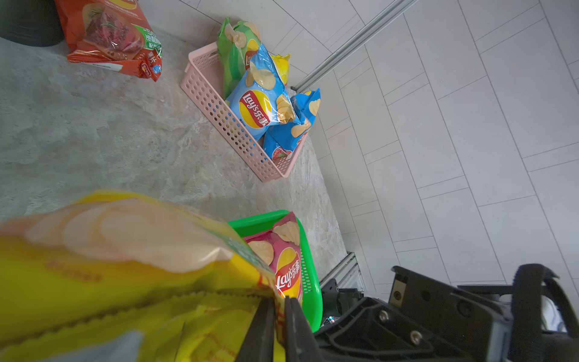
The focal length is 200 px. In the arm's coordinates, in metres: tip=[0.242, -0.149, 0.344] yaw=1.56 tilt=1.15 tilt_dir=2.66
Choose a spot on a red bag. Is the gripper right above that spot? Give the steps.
Red bag: pixel (111, 39)
Going straight down, the gripper lands at: (282, 302)
Offset right in the image ≈ -0.135 m
Offset up in the image ≈ 0.338 m
Image right, in the arm's axes = (cos(yaw), sin(yaw)) = (cos(1.56), sin(1.56)) = (0.011, 1.000)
Image up, in the arm's axes = (-sin(yaw), cos(yaw)) = (-1.000, 0.011)
Move = offset right * image right + offset up * image up = -0.135 * (0.011, 1.000) + 0.338 * (-1.000, 0.011) = (-0.339, -0.131) m
New position = tip + move = (0.242, -0.149) + (-0.339, -0.131) = (-0.097, -0.280) m
Distance to move = sqrt((-0.339)^2 + (-0.131)^2) = 0.363 m
Lined up (within 0.02 m)? 0.363 >= 0.02, so no
